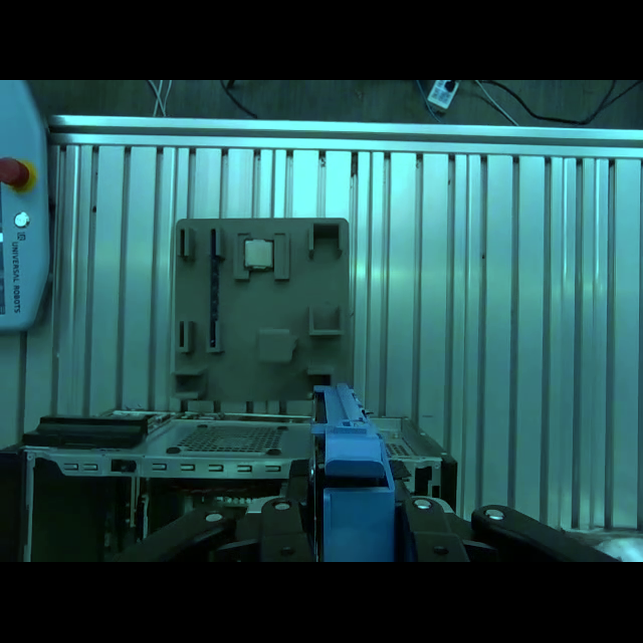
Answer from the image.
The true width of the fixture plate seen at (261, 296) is 21.5 cm.
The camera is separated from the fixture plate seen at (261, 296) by 47.5 cm.
